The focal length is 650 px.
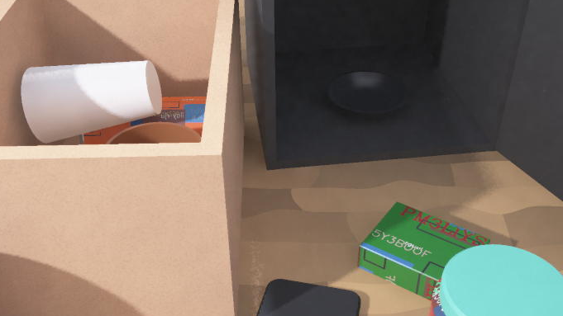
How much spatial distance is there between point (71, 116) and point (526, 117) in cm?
41.5

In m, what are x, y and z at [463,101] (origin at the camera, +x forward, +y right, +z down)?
(0.729, 0.205, -0.064)

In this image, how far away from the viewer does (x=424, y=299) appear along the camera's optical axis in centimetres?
51.1

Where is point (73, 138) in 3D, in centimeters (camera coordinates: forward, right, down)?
(69.1, -21.9, -2.1)

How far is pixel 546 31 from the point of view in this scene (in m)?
0.563

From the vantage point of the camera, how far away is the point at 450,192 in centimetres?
61.7

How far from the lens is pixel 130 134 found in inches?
22.10

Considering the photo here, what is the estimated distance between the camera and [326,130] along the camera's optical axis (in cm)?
68.6

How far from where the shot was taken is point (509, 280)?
1.265ft

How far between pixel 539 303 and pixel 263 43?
31.4 cm

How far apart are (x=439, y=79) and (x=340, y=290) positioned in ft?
1.175

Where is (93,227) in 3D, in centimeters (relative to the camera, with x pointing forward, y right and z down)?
(41.2, -11.8, 4.4)

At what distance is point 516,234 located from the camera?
56.9 centimetres

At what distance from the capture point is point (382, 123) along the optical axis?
69.6 cm

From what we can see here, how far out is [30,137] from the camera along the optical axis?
59.0 cm
